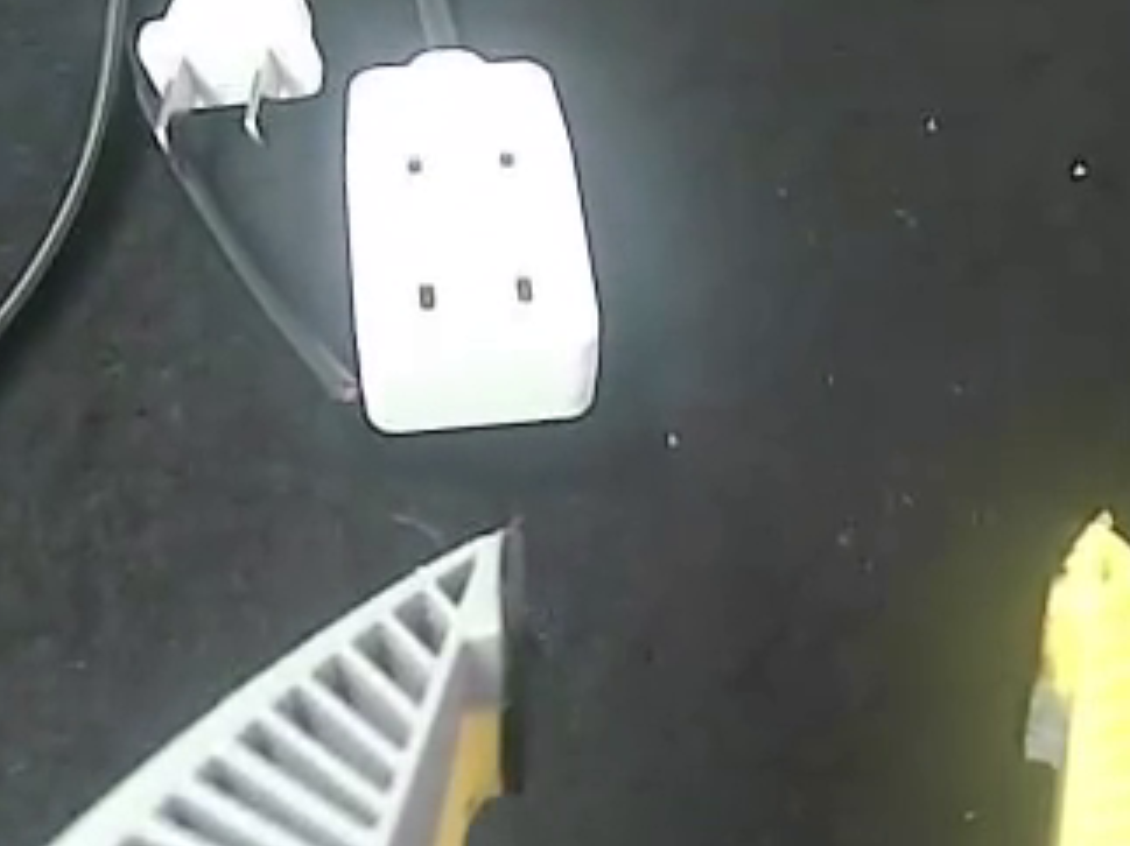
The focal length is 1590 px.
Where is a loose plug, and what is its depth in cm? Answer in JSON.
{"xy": [236, 47], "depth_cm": 22.4}
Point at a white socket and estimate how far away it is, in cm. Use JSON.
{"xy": [470, 232], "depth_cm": 20.0}
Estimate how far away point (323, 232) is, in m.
0.22
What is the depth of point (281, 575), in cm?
19.9
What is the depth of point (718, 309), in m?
0.22
